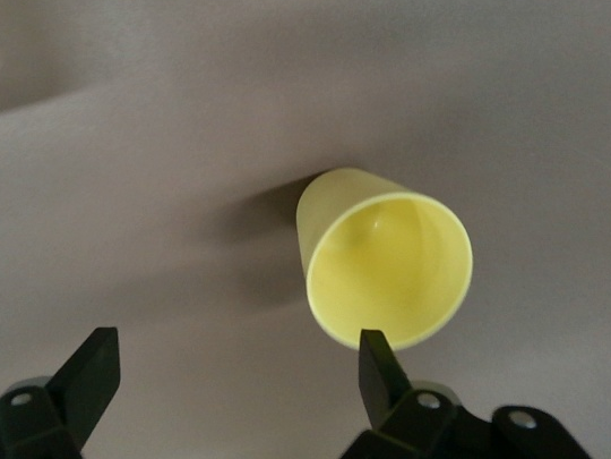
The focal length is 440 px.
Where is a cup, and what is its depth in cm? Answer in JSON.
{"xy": [387, 257], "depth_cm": 24.9}
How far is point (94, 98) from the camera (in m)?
0.236
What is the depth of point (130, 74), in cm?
23.4
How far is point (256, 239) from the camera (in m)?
0.269
